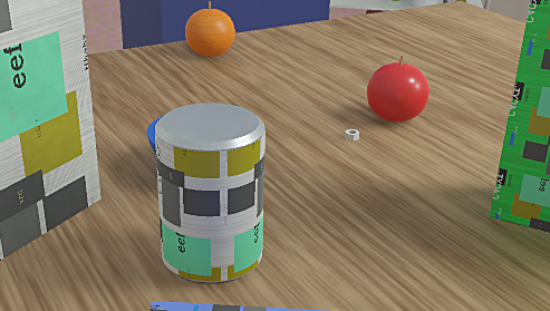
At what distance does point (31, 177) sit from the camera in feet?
1.81

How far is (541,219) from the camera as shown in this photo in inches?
23.56

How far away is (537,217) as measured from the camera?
1.968 ft

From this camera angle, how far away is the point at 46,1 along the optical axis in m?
0.53

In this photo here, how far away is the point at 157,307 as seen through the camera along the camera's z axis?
47.4 centimetres

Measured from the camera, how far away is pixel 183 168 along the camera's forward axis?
1.589 ft

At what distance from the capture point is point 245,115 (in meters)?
0.52

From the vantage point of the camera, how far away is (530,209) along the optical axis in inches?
23.62
